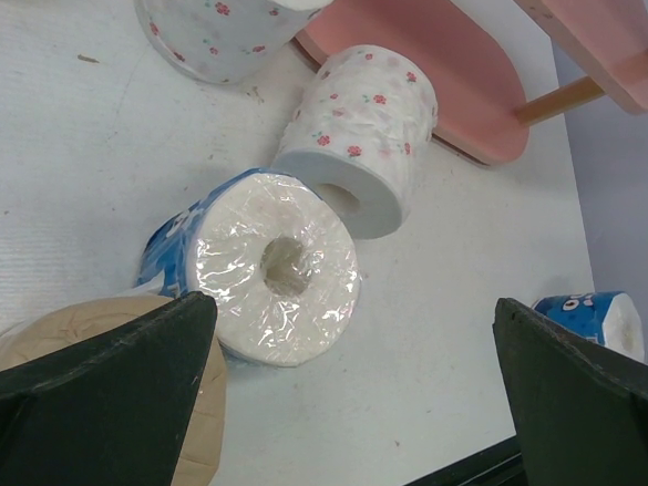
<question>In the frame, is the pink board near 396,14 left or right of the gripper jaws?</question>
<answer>right</answer>
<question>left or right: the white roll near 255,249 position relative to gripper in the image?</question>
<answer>left</answer>
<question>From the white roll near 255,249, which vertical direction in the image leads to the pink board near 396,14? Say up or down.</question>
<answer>up</answer>
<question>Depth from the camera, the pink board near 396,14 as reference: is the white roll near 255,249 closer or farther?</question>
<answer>closer</answer>
